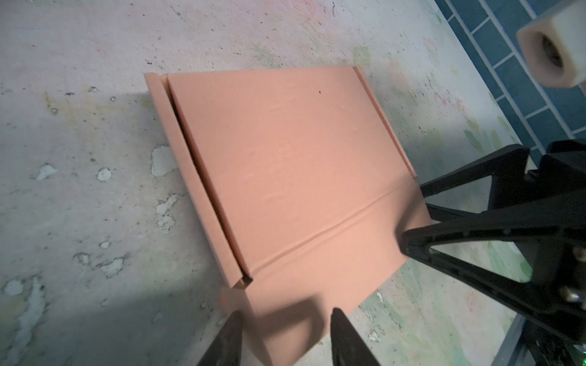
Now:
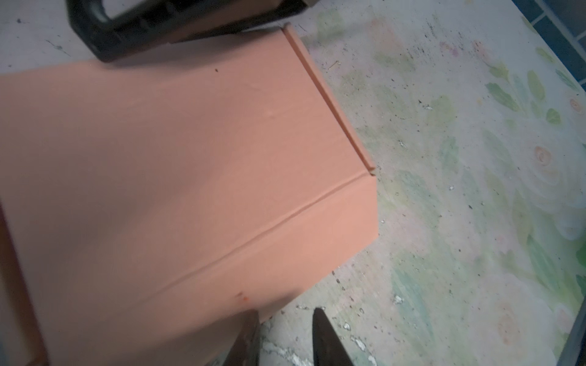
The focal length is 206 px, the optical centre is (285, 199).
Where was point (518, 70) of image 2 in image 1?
[485, 127]
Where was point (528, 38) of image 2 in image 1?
[492, 108]
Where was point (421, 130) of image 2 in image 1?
[420, 147]
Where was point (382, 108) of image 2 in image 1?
[394, 124]
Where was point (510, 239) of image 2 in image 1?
hidden
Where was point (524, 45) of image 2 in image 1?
[490, 112]
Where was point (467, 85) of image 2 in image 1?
[451, 126]
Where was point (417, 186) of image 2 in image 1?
hidden
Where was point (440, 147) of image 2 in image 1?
[431, 162]
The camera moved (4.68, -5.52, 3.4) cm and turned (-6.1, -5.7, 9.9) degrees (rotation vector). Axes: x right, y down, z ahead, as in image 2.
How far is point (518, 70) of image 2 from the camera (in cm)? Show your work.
Same point in image 1: (485, 127)
Lens distortion: small, but non-square pixels can throw off triangulation
Estimated depth ≈ 27.6 cm
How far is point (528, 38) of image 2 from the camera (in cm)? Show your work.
Same point in image 1: (492, 108)
Lens distortion: small, but non-square pixels can throw off triangulation
Estimated depth ≈ 30.9 cm
